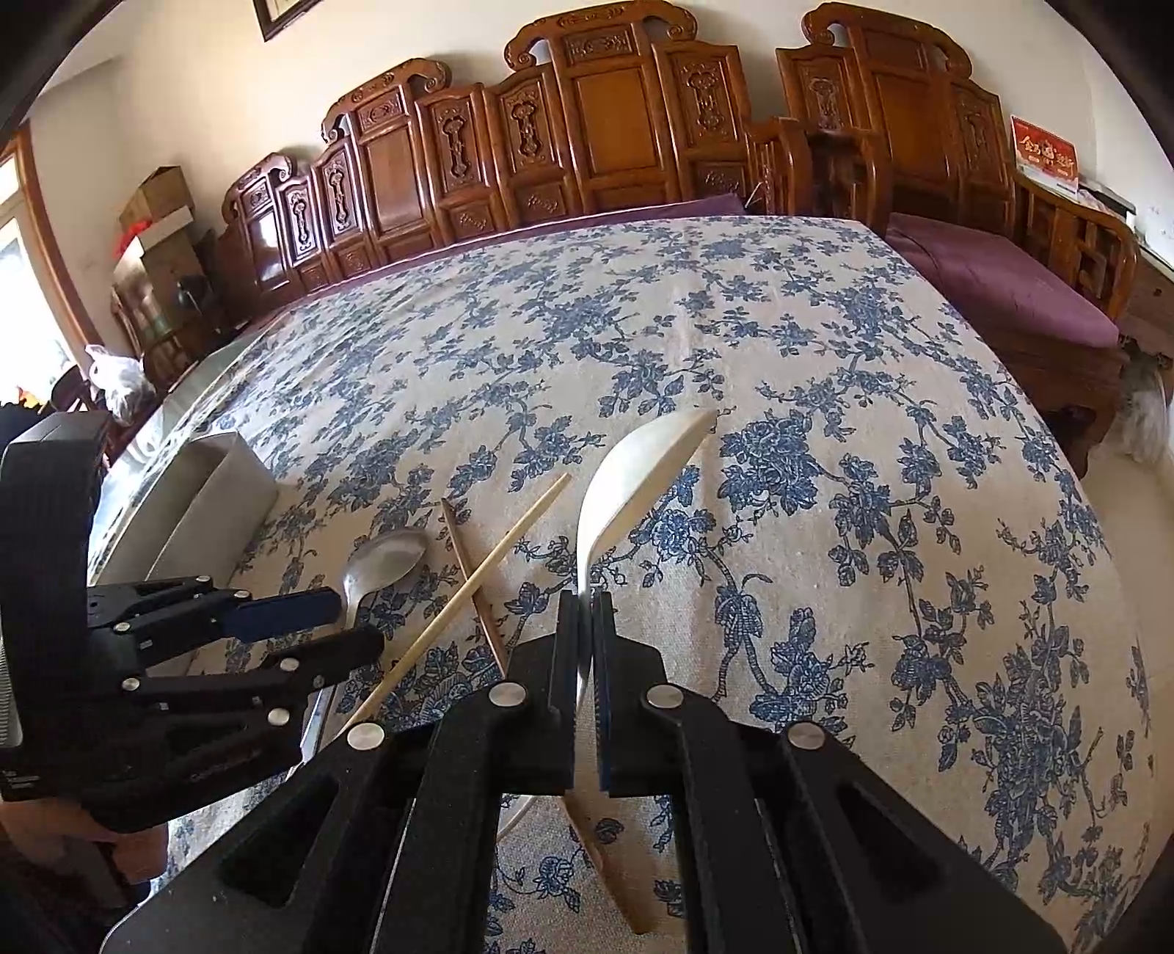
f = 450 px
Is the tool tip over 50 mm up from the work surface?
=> No.
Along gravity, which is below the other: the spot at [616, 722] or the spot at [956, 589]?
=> spot at [956, 589]
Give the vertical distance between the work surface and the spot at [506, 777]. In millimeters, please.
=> 75
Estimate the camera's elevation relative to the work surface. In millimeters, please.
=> 151
